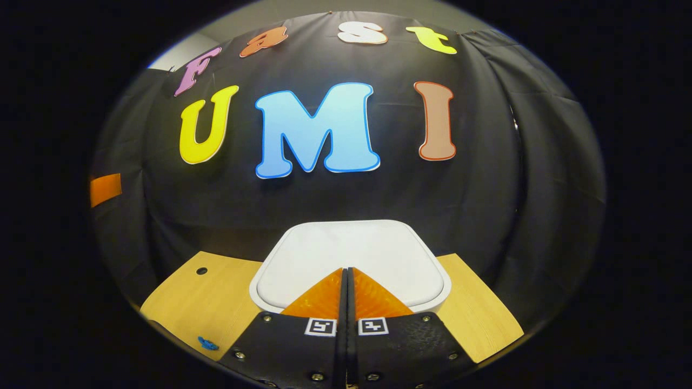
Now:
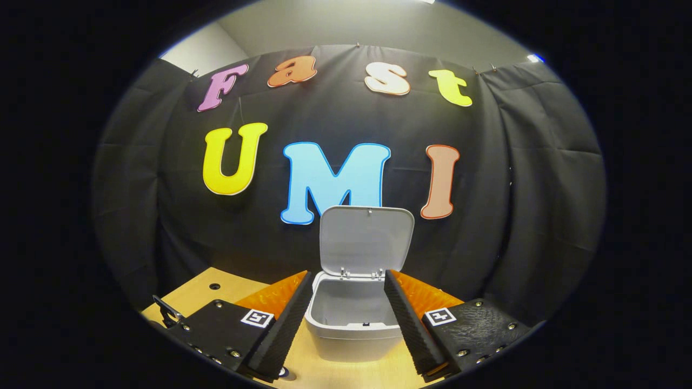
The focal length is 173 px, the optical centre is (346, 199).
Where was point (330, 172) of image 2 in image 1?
[306, 114]
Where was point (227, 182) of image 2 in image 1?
[201, 148]
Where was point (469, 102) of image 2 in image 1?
[453, 51]
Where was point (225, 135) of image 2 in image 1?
[198, 106]
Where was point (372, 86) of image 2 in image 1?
[346, 38]
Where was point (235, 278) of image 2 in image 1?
[223, 259]
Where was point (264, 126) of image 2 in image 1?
[235, 88]
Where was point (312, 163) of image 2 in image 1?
[286, 109]
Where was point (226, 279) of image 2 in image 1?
[214, 261]
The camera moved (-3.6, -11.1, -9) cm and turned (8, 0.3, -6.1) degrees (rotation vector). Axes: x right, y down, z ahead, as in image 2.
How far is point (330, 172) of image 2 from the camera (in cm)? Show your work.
Same point in image 1: (306, 114)
Lens distortion: too large to triangulate
Estimated depth ≈ 52.4 cm
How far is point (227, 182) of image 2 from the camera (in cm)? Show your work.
Same point in image 1: (201, 148)
Lens distortion: too large to triangulate
Estimated depth ≈ 51.5 cm
